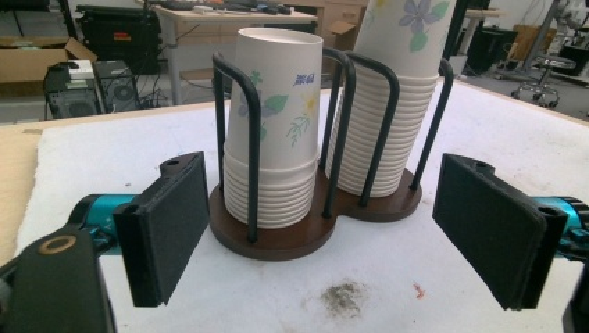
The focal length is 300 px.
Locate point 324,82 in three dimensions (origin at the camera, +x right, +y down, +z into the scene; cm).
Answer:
(27.6, -78.4, 281.2)

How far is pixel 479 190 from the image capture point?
8.3 cm

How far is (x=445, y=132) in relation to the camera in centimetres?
45.2

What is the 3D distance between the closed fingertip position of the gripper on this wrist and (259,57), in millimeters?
95

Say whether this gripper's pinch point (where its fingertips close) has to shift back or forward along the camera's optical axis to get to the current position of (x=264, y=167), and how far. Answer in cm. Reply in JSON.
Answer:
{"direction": "forward", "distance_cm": 8.6}

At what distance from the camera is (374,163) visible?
0.238m

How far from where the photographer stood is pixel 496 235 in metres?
0.077

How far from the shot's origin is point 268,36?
0.623ft

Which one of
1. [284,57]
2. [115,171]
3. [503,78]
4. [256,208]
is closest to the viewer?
[284,57]

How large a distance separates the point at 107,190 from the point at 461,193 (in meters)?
0.279

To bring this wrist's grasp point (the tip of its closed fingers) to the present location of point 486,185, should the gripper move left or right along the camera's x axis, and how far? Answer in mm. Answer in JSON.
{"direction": "right", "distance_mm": 42}

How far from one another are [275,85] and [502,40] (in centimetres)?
425.8

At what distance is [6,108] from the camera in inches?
65.63

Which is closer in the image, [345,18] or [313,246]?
[313,246]

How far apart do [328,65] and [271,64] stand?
298.5 centimetres

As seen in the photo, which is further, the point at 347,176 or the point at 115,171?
the point at 115,171

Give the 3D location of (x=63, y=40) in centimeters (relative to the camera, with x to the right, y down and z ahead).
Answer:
(-158.0, -85.9, 204.1)

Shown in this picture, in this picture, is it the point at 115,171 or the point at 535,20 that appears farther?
the point at 535,20

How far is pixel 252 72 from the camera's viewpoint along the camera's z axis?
0.577 ft

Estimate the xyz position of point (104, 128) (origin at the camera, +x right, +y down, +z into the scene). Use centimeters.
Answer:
(-22.9, -4.6, 36.2)

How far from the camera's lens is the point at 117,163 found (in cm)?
30.4

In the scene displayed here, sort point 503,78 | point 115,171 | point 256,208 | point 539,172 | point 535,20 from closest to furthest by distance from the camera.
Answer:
point 256,208 → point 115,171 → point 539,172 → point 503,78 → point 535,20

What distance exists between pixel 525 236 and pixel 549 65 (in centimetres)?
392.5

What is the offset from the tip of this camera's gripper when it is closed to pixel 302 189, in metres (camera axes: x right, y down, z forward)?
(-0.004, 0.009, 0.107)

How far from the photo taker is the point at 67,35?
240.4cm

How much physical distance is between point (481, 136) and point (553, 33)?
184.94 inches

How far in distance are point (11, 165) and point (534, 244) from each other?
0.403 m
